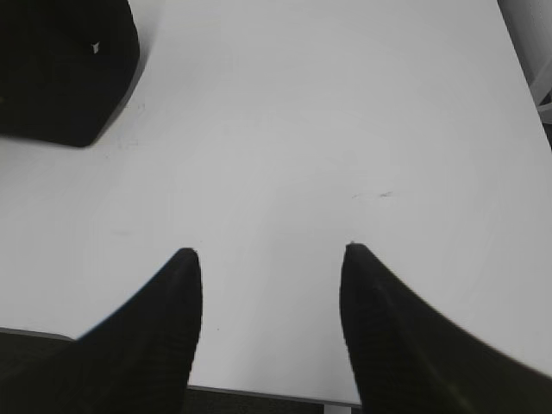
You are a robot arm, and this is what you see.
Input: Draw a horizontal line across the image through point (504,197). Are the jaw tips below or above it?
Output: below
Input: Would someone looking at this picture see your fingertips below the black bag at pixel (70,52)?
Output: yes
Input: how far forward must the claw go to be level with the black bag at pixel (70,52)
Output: 10 inches
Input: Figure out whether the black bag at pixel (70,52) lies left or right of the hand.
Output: left
